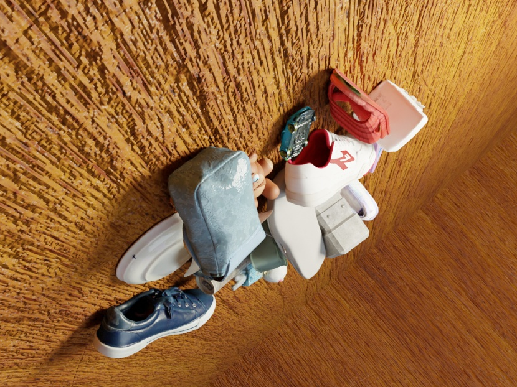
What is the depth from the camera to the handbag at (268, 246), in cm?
121.1
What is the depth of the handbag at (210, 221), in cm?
81.1
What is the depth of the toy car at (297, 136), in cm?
90.3
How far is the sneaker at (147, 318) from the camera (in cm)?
109.9
